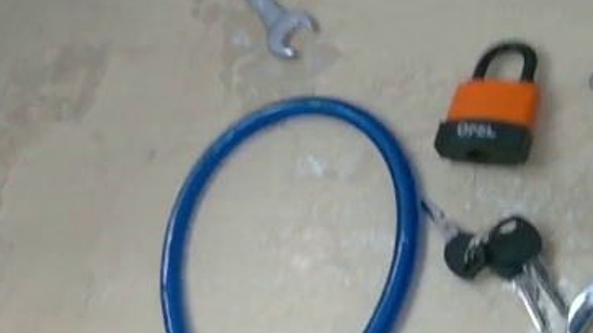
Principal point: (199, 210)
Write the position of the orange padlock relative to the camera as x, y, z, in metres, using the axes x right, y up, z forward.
(0.149, 0.043, 0.366)
